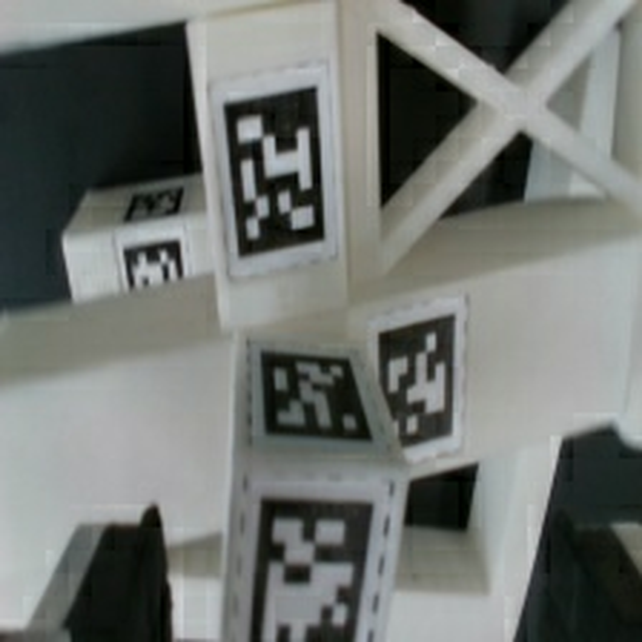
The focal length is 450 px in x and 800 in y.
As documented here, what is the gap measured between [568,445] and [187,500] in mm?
222

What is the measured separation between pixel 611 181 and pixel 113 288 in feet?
0.547

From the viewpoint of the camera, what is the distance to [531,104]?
11.7 centimetres

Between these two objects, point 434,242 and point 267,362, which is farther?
point 434,242

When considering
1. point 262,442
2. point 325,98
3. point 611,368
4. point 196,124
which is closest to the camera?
point 262,442

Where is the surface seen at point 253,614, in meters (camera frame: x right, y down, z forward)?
(-0.013, 0.030, 0.082)

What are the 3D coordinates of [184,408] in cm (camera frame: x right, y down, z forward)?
(-3.3, 1.2, 10.7)

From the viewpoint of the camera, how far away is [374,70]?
4.23 inches

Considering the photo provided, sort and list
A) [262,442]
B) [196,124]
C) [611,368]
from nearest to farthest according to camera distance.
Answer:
1. [262,442]
2. [611,368]
3. [196,124]

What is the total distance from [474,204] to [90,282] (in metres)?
0.167

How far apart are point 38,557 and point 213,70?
3.10 inches

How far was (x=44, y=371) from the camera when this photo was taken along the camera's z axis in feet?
0.338

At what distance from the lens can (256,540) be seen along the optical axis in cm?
7.9

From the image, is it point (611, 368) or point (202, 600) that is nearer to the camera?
point (611, 368)

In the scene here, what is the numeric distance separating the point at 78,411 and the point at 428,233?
0.095 metres

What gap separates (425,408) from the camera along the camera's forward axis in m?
0.120

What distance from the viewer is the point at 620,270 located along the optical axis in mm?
120

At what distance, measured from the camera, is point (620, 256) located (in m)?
0.119

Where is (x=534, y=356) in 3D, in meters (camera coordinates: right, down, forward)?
(0.056, 0.006, 0.121)

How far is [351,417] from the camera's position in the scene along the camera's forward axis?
87 millimetres

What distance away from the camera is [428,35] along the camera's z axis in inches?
4.27

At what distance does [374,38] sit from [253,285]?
4.3cm

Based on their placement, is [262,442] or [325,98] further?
[325,98]
